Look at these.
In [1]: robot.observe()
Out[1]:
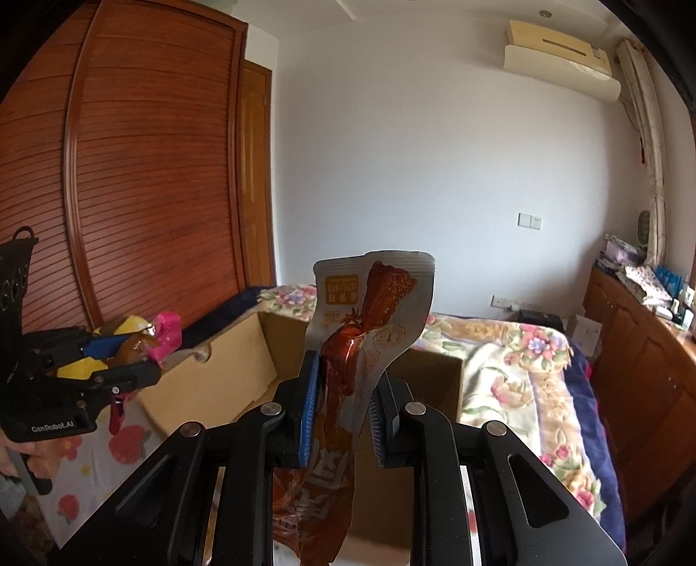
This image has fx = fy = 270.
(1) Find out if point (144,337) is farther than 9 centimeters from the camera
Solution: Yes.
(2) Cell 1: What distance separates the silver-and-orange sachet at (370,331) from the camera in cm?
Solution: About 10.0 centimeters.
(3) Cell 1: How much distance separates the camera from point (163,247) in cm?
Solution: About 76.3 centimeters.
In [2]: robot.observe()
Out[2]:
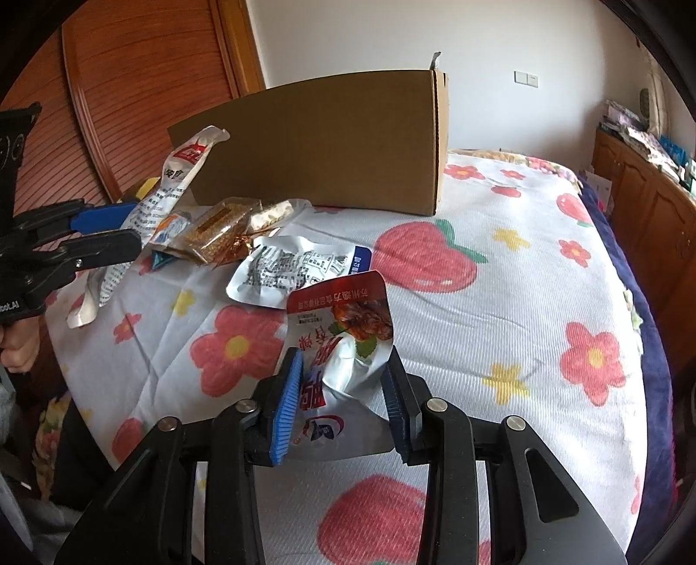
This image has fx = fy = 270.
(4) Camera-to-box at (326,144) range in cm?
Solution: About 19.5 centimeters.
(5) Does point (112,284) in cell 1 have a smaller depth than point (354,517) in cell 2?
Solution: No.
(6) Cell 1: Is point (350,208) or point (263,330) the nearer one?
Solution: Point (263,330).
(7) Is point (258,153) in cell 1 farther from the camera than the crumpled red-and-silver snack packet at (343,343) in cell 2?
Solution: Yes.
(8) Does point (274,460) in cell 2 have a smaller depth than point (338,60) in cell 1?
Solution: Yes.
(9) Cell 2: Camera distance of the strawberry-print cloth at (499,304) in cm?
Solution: About 13.9 centimeters.
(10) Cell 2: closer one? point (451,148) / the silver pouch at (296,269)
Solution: The silver pouch at (296,269).
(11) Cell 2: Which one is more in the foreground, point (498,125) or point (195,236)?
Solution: Point (195,236).
